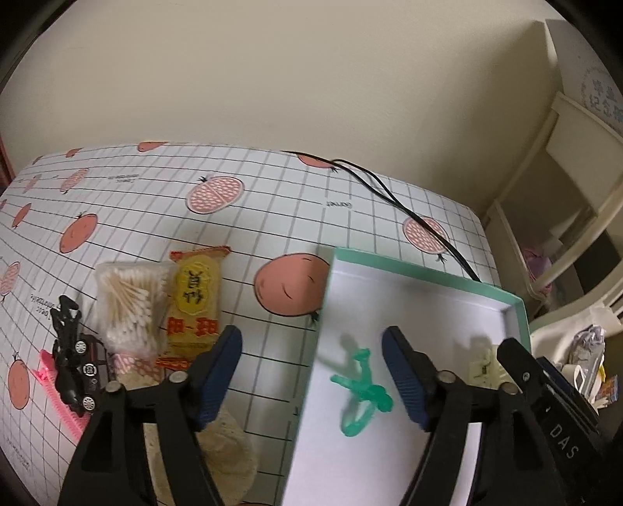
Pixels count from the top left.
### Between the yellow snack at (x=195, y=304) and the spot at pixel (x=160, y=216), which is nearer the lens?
The closer one is the yellow snack at (x=195, y=304).

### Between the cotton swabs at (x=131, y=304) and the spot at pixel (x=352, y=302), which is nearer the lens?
The closer one is the cotton swabs at (x=131, y=304).

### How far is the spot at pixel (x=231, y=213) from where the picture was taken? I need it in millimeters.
About 240 millimeters.

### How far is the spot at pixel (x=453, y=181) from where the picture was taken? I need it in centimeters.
It's about 36.2 centimeters away.

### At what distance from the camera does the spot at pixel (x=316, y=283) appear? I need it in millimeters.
It's about 209 millimeters away.

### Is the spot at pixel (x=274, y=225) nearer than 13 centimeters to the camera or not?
No

